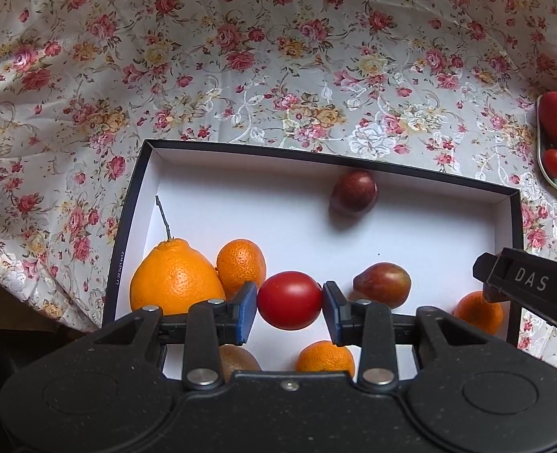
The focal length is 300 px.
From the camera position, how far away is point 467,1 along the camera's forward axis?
0.212 metres

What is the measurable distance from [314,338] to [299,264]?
58 millimetres

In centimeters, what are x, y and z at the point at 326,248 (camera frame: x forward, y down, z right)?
(23.0, 1.7, 3.7)

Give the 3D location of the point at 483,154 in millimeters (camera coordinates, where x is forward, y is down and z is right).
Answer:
(245, -72, 206)

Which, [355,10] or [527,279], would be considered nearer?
[527,279]

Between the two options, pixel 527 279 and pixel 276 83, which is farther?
pixel 276 83

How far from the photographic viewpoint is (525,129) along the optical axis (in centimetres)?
24.7

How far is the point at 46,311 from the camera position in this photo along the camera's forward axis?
260 mm

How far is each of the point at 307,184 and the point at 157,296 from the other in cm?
14.5

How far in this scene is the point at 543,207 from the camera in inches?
8.78

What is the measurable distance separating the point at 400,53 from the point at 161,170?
274 millimetres

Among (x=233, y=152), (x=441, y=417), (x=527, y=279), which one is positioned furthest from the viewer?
(x=233, y=152)

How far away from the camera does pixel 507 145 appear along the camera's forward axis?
24.5cm

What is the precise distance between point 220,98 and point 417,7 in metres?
0.238

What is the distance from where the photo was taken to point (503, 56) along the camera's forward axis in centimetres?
24.2

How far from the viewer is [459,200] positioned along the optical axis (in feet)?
0.750

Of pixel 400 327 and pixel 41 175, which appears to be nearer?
pixel 400 327

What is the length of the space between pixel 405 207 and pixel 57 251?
35.2 cm

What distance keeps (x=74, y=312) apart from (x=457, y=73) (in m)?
0.532

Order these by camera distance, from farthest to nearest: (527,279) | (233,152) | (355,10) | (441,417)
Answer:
1. (355,10)
2. (233,152)
3. (527,279)
4. (441,417)

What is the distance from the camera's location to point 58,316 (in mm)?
271

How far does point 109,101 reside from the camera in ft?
0.864

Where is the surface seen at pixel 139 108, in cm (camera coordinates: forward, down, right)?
(28.6, -12.9, -15.5)
